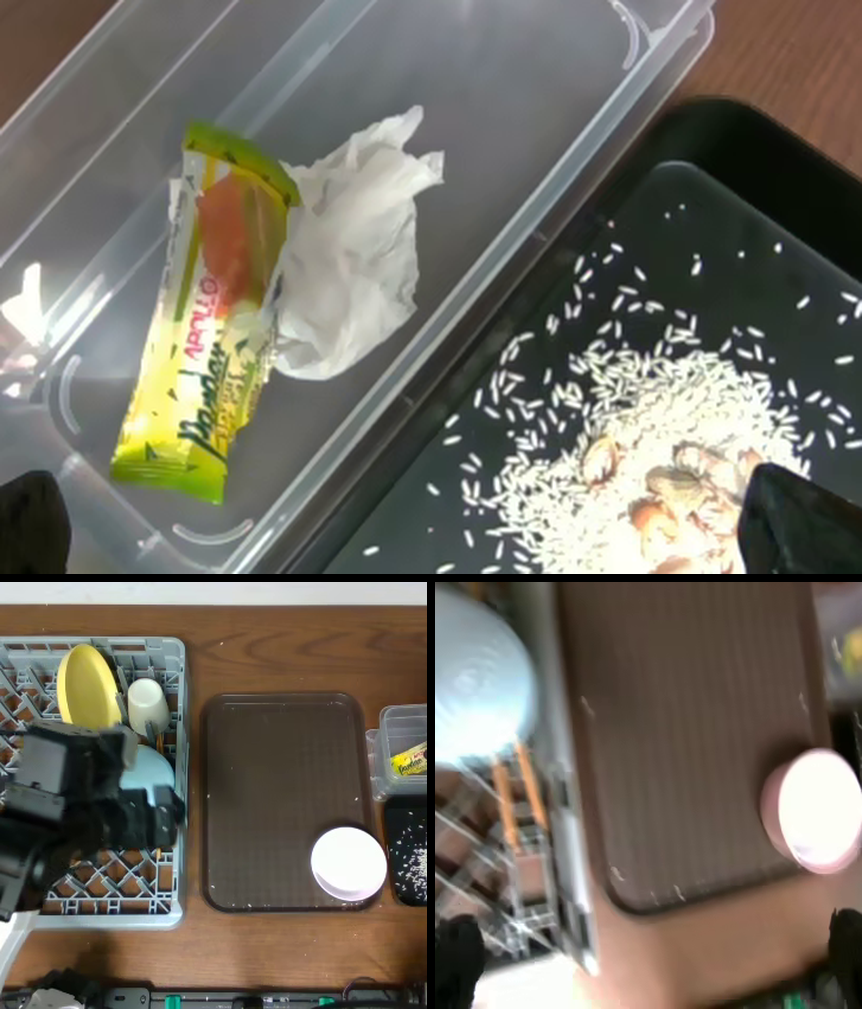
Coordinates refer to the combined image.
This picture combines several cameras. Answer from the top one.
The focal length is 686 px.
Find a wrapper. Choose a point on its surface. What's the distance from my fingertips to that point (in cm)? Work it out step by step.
Where the fingertips would meet: pixel (388, 531), depth ≈ 9.5 cm
Wrapper: pixel (224, 334), depth ≈ 23.9 cm
Ahead = object depth - fingertip depth = 23.9 - 9.5 = 14.4 cm
Right of the fingertips ≈ -5.8 cm
Down from the fingertips ≈ -1.6 cm
Straight-line distance = √(ahead² + right² + down²) = √(14.4² + (-5.8)² + (-1.6)²) = 15.6 cm
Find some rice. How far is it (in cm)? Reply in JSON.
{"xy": [647, 473], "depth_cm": 25.5}
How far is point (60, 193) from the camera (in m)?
0.23
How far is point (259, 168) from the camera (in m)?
0.24
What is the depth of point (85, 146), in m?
0.22
